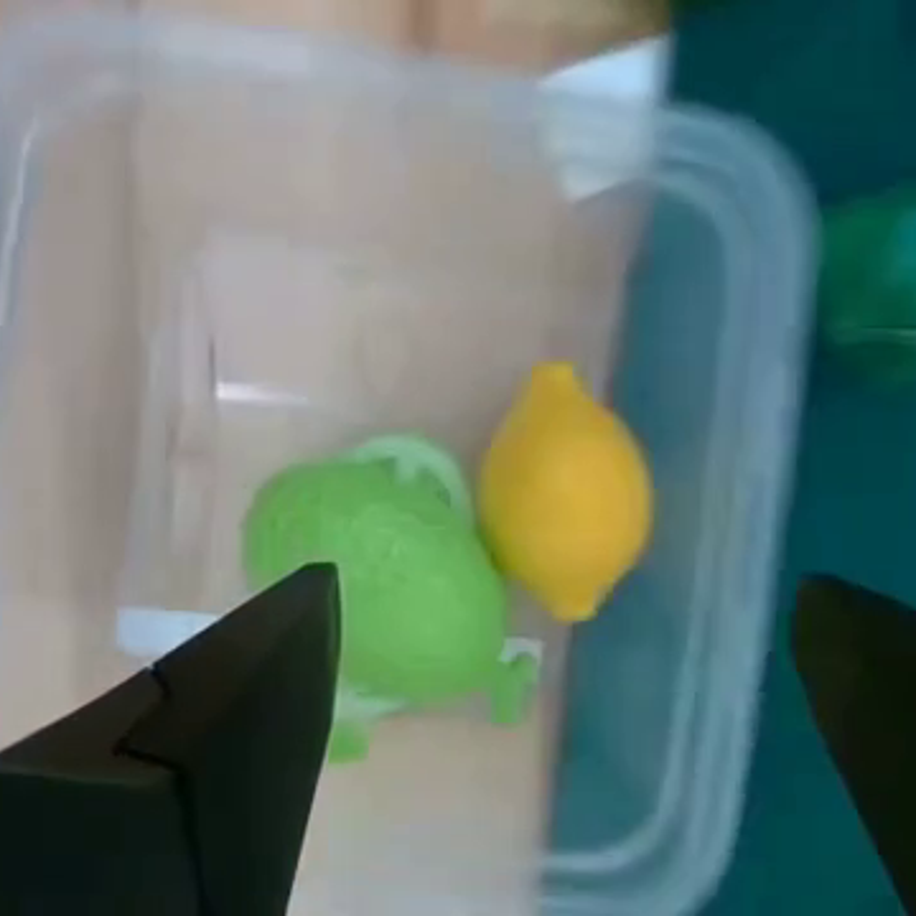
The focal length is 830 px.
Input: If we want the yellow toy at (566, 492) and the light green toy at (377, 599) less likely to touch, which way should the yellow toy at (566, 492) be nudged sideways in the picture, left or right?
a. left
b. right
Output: b.
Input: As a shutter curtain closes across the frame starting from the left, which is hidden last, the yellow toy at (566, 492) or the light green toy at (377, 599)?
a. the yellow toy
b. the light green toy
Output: a.
